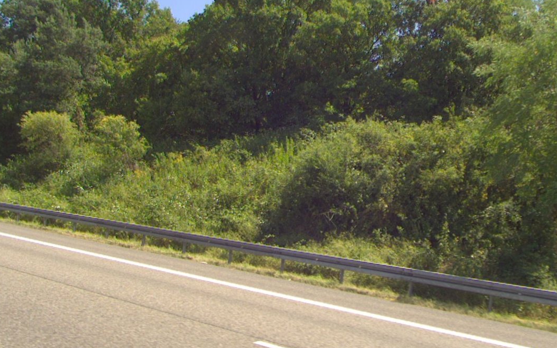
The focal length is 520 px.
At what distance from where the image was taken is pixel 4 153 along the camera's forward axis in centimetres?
3585

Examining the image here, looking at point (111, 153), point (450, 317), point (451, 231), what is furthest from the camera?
point (111, 153)

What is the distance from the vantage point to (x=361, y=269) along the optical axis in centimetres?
1351

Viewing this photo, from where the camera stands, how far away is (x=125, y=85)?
38735mm

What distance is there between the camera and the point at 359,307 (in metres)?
10.4

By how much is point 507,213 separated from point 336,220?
19.5 ft

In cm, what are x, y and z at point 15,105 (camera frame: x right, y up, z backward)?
(-1709, 422, -3498)

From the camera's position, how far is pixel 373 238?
59.3ft

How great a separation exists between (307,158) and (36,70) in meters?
24.5

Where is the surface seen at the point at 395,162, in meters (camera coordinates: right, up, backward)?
(4.42, 0.39, -19.60)

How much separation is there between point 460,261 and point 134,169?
62.3 feet

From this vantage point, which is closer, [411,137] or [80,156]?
[411,137]

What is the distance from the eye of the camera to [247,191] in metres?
22.7

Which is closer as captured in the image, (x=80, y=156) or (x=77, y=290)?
(x=77, y=290)

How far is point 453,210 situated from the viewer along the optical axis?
57.2ft

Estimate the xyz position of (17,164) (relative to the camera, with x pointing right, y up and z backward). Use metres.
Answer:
(-16.66, 0.53, -34.00)

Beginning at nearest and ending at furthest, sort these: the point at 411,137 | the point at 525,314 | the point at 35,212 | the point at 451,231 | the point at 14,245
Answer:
the point at 525,314
the point at 14,245
the point at 451,231
the point at 411,137
the point at 35,212

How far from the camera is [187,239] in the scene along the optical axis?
17.1 meters

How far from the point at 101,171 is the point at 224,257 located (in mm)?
11693

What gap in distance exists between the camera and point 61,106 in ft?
116

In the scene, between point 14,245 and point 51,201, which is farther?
point 51,201

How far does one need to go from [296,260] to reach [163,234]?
17.7ft

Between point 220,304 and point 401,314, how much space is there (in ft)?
12.6
